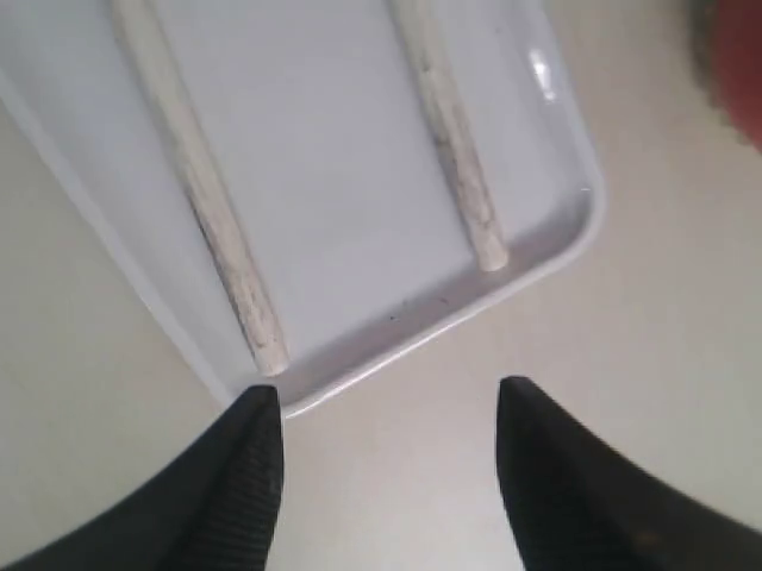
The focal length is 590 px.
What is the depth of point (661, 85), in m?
0.26
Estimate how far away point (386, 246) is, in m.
0.26
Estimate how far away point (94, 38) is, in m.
0.22
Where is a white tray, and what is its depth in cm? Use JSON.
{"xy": [303, 88], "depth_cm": 23.6}
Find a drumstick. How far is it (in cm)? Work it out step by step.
Location: (138, 24)
Edges: (185, 191), (222, 176)
Apparent size = √((222 − 185)² + (191 − 176)²) = 40 px
Physical size ≈ 1.6 cm
Distance from the camera = focal length × physical size ÷ apparent size = 590 × 1.6 ÷ 40 = 23.6 cm
